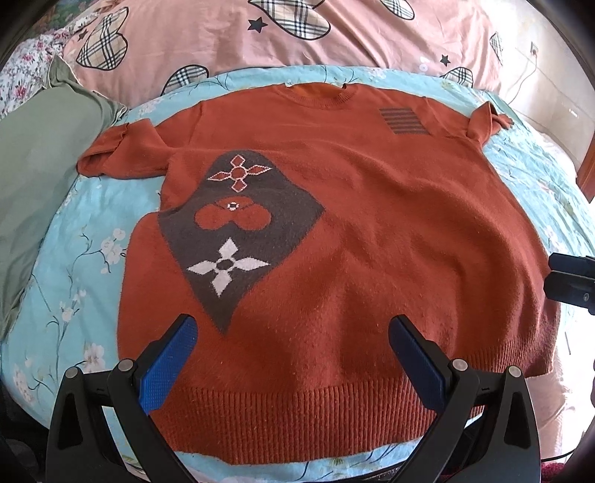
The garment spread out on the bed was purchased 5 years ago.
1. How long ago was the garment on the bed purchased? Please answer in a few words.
5 years ago
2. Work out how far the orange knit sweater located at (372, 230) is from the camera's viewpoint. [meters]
roughly 0.219 meters
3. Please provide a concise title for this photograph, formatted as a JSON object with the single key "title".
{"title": "Garment Laid Flat on a Bed Before a Robotic Gripper"}
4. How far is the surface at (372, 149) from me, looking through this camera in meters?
roughly 0.308 meters
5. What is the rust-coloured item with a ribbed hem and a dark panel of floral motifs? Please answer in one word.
Sweater
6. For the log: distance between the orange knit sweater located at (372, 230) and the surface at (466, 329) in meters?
roughly 0.134 meters
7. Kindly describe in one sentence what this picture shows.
A rust-coloured knitted sweater with a dark patterned panel lies spread out on light blue floral bedding, with black gripper fingers visible in the foreground.
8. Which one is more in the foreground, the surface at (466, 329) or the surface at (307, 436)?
the surface at (307, 436)
